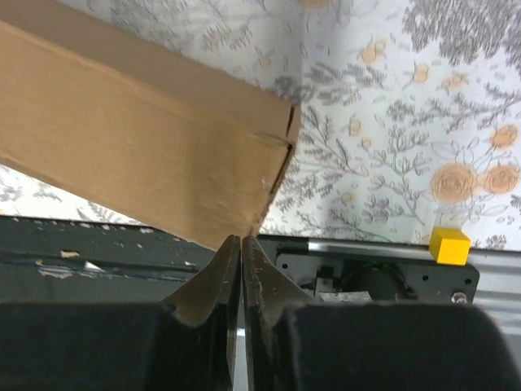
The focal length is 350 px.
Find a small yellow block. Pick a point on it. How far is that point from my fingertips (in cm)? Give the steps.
Where the fingertips would meet: at (240, 243), depth ≈ 14.9 cm
Small yellow block: at (448, 243), depth ≈ 32.1 cm
Ahead = object depth - fingertip depth = 32.1 - 14.9 = 17.2 cm
Right of the fingertips ≈ 19.0 cm
Down from the fingertips ≈ 2.2 cm
Distance = sqrt(ahead^2 + right^2 + down^2) = sqrt(17.2^2 + 19.0^2 + 2.2^2) = 25.7 cm
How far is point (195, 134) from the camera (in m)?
0.157
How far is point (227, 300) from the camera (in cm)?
8.1
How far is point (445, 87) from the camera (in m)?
0.300
